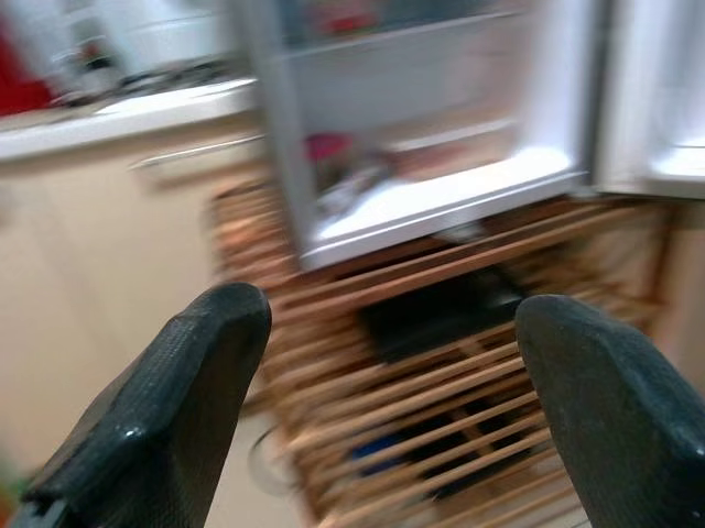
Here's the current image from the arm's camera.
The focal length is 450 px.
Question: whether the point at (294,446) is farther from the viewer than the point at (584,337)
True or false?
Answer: true

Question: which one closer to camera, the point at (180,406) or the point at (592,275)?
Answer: The point at (180,406) is closer to the camera.

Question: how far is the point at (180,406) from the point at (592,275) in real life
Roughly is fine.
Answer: Somewhere around 83 cm.

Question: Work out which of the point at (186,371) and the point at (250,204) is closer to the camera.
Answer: The point at (186,371), I think.

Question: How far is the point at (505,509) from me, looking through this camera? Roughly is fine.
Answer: I'd say 85 cm.

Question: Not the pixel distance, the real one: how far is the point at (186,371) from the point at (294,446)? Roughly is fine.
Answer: About 53 cm.

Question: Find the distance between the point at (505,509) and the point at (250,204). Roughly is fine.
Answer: roughly 75 cm

